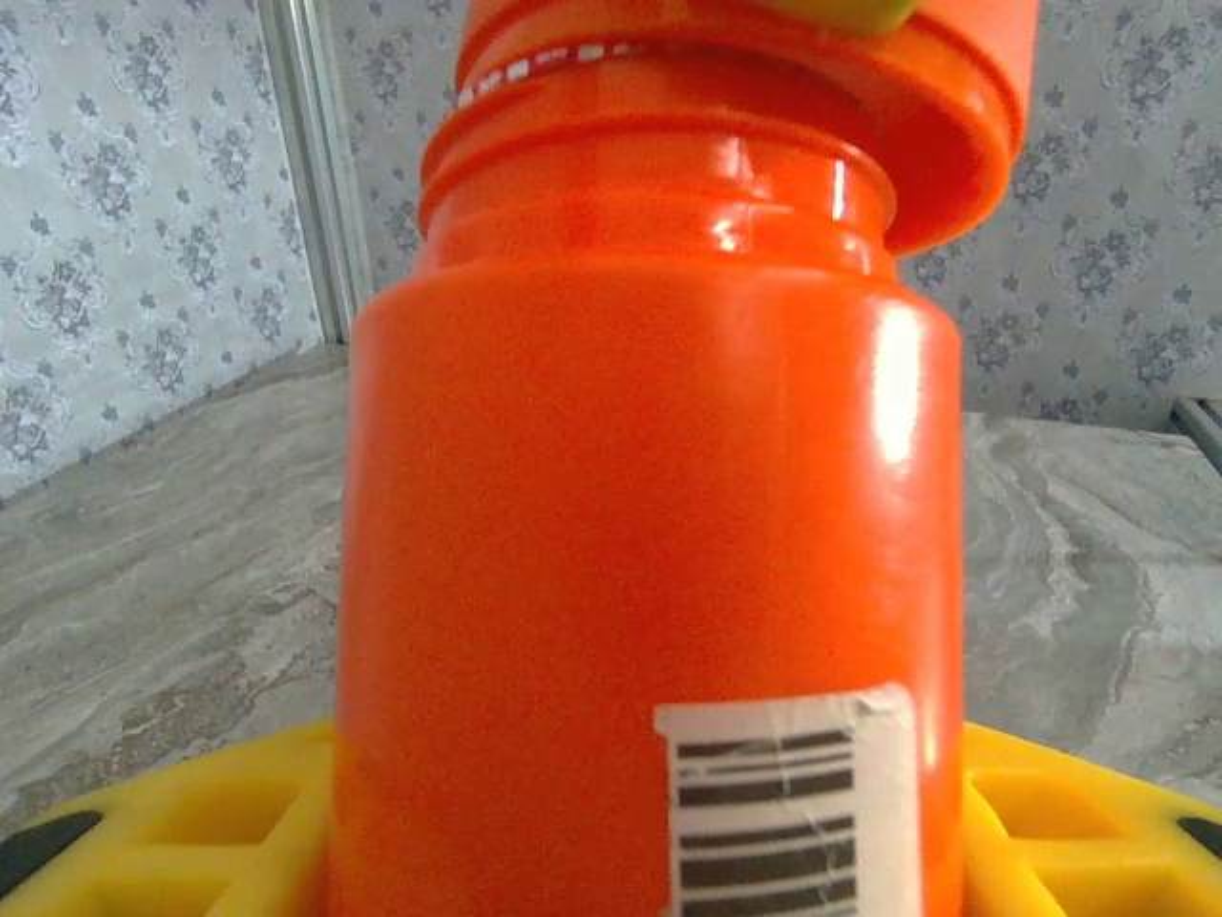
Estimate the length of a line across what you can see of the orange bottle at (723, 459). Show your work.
True size ≈ 4.6 cm
Endpoints: (351, 442), (961, 471)
Apparent size = sqrt((961 - 351)^2 + (471 - 442)^2) = 611 px
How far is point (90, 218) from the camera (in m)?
0.497
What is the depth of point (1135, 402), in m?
0.582
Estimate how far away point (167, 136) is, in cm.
54.6
